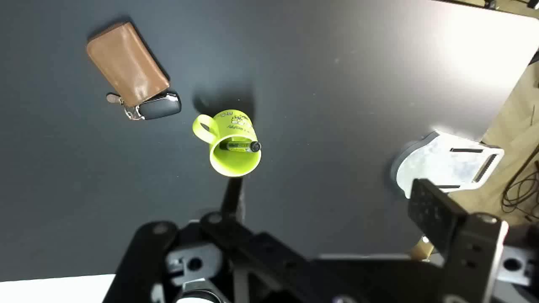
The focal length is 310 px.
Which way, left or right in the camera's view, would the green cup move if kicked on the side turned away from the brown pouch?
Left
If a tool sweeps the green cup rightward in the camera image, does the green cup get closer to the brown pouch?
No
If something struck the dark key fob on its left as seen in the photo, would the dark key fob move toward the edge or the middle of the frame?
The middle
